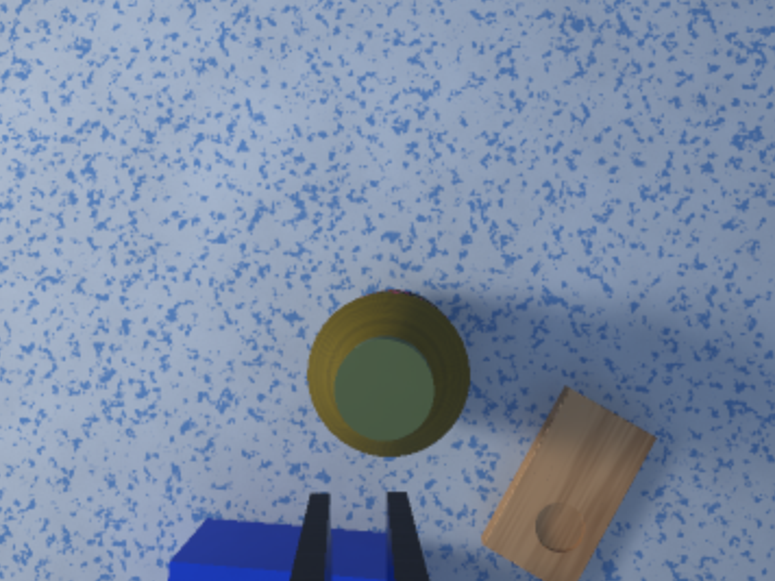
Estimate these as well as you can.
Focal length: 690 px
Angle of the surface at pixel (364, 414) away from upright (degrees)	90
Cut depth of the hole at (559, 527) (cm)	0.3
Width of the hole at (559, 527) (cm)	2.1
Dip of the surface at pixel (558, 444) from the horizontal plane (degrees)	0
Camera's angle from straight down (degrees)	2
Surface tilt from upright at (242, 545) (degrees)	0
